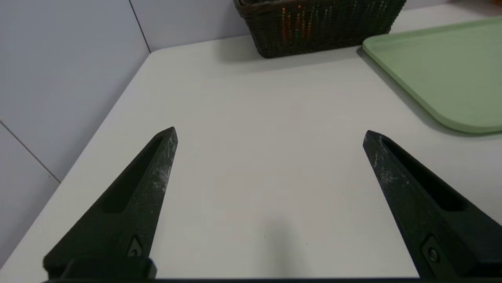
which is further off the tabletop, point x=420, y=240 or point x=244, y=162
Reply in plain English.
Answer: Of point x=420, y=240 and point x=244, y=162, point x=420, y=240 is higher.
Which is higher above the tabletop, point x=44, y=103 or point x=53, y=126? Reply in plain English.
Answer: The one that's higher is point x=44, y=103.
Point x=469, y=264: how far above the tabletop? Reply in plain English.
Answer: Relative to the tabletop, the height of point x=469, y=264 is 11.6 cm.
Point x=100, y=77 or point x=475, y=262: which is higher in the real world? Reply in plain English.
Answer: The one that's higher is point x=475, y=262.
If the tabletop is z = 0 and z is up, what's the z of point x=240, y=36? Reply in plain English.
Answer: Relative to the tabletop, the height of point x=240, y=36 is 0.0 cm.
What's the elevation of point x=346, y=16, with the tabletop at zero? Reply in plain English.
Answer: Measured up from the tabletop, point x=346, y=16 is at 5.7 cm.
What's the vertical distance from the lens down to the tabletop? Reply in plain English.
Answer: The lens's height over the tabletop is 18.6 cm.
